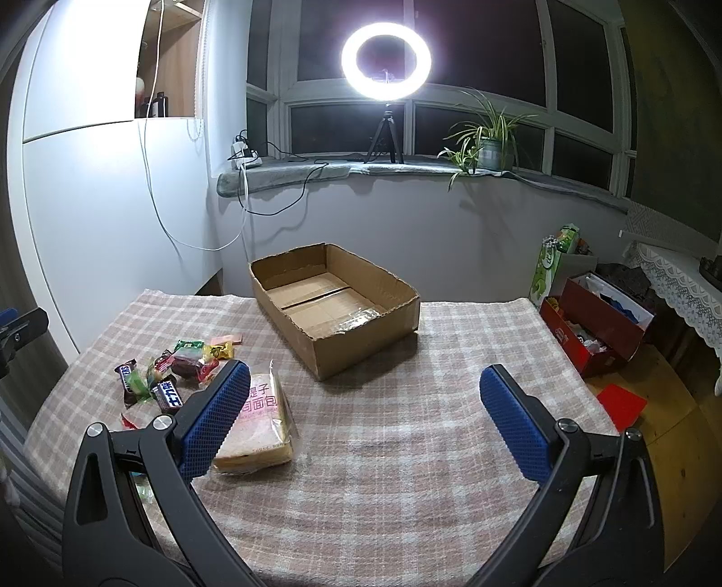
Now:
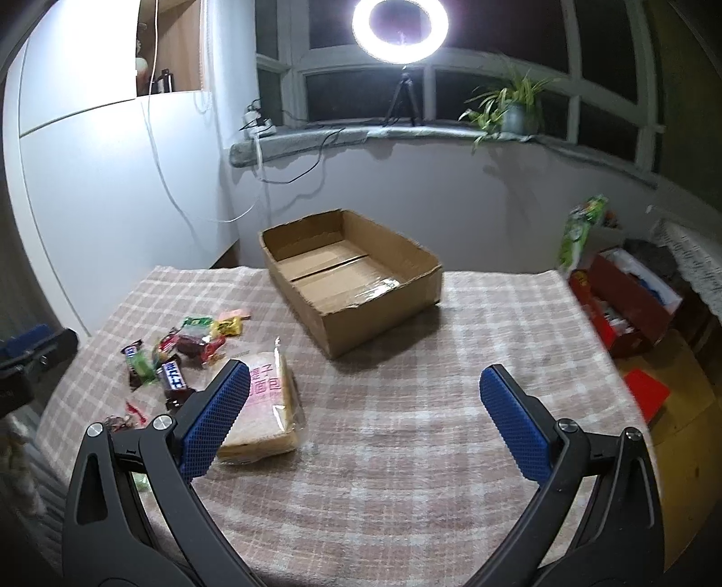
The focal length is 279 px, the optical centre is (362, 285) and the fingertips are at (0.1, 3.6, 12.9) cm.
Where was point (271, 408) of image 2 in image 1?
[269, 422]
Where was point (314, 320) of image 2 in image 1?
[304, 345]
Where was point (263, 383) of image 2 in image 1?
[260, 400]
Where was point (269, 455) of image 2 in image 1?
[267, 466]
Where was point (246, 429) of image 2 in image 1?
[245, 442]
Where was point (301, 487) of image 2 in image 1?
[297, 494]
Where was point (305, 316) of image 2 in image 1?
[295, 341]
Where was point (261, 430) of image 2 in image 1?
[260, 442]
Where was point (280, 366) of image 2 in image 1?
[275, 386]
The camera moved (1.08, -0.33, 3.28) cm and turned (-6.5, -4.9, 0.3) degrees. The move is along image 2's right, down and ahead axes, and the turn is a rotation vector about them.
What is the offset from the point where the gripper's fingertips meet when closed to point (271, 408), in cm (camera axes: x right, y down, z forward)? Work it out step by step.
Match in image 1: (269, 422)
Lens distortion: too large to triangulate
Depth ≈ 20.2 cm
Right of the camera ≈ -7.4 cm
Down from the camera ≈ 10.0 cm
From the fingertips = (right, down, depth) - fingertips = (-7.4, 10.0, 20.2) - (0.1, 3.6, 12.9) = (-7.5, 6.4, 7.3) cm
Between the fingers? no
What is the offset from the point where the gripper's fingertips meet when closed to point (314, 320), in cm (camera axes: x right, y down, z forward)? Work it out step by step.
Match in image 1: (304, 345)
Lens distortion: too large to triangulate
Depth ≈ 28.2 cm
Right of the camera ≈ -5.0 cm
Down from the camera ≈ 3.7 cm
From the fingertips = (right, down, depth) - fingertips = (-5.0, 3.7, 28.2) - (0.1, 3.6, 12.9) = (-5.1, 0.1, 15.3) cm
Between the fingers? no
